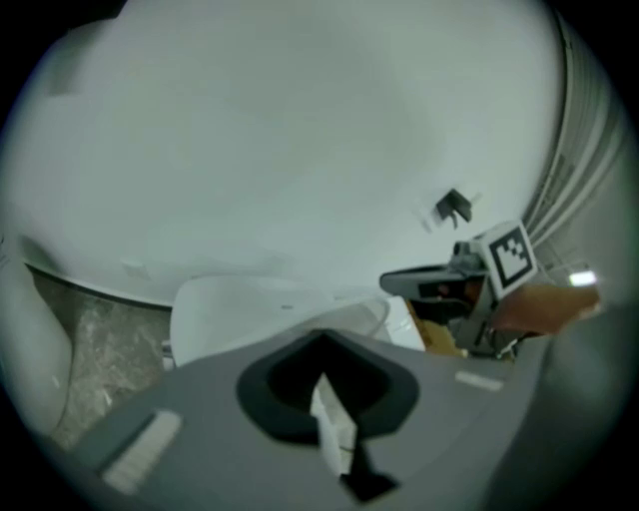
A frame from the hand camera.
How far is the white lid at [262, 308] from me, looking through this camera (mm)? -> 243 millimetres
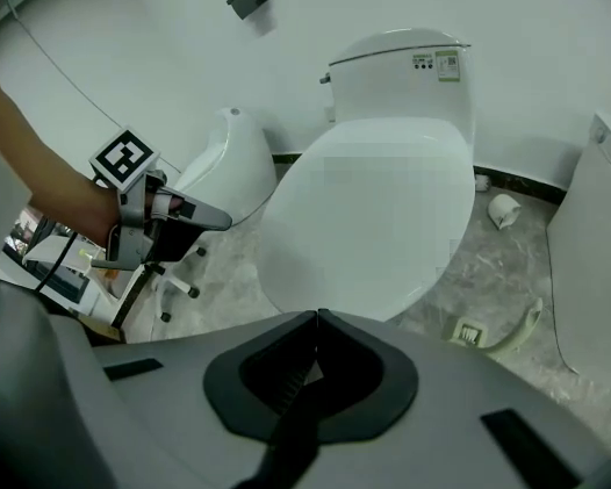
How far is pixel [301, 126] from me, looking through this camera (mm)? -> 950 millimetres
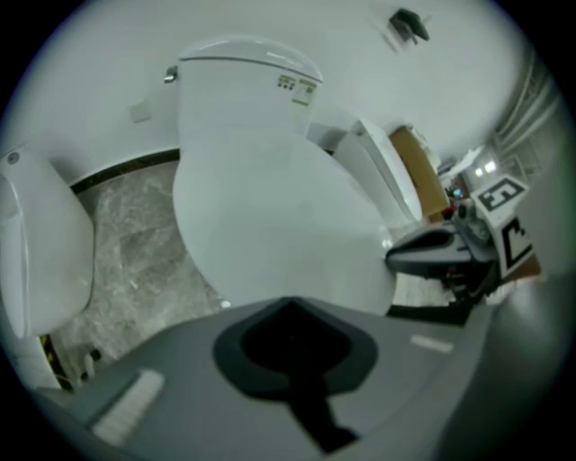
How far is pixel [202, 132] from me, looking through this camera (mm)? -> 263 millimetres
